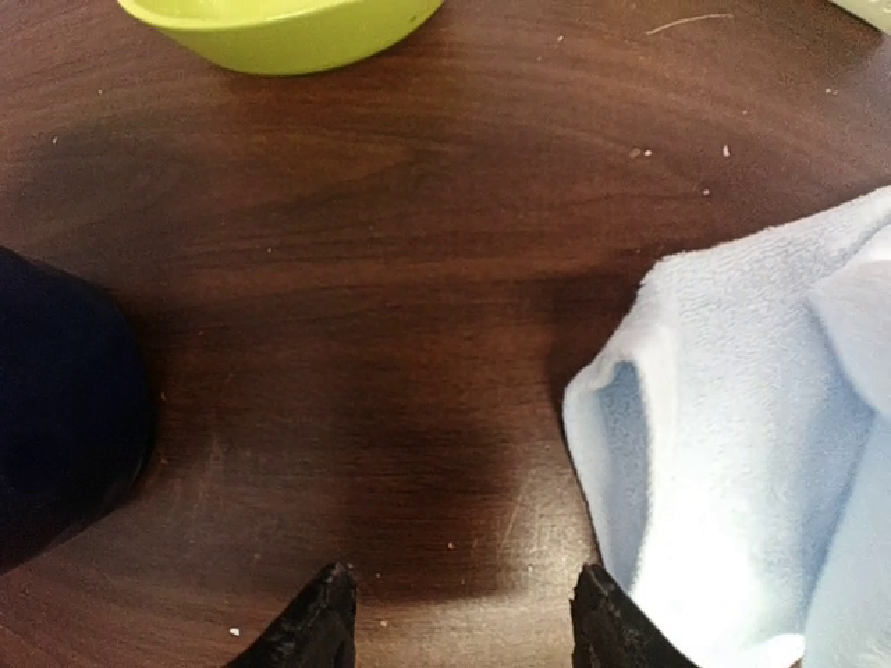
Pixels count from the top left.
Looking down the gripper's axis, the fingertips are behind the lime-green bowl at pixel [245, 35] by 4.3 centimetres.
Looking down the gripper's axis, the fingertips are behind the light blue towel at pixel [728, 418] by 4.8 centimetres.
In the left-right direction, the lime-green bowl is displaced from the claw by 5.0 centimetres left.
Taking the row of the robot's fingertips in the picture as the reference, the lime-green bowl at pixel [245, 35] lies above it.
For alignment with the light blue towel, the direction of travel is right.
